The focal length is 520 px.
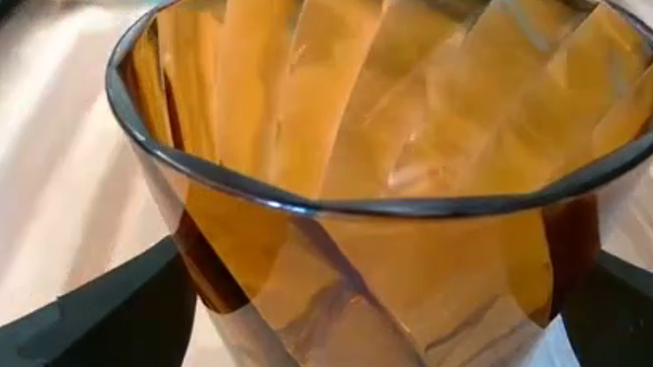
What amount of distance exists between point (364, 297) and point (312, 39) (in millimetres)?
87

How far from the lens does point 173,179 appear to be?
67 millimetres

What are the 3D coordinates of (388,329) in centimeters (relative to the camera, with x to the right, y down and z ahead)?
(0.9, 2.0, 7.2)

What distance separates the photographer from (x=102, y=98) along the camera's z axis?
1.083ft

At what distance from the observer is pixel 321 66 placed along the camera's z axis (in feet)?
0.458

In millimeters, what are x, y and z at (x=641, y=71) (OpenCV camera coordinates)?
(60, -21, 95)

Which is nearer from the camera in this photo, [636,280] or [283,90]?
[636,280]

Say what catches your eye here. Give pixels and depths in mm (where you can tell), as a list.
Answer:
- glass (387, 189)
- outer wall (200, 284): 84 mm

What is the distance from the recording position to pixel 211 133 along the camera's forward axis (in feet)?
0.400

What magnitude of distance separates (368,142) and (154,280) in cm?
8.2

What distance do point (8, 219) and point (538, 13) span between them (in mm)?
255

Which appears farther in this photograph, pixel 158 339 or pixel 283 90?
pixel 283 90

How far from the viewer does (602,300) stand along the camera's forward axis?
8.8 cm

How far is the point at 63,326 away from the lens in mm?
68

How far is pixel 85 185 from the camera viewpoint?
27.4 centimetres

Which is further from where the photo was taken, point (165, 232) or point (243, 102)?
point (165, 232)

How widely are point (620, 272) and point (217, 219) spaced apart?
2.70 inches

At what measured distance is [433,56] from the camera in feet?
0.455
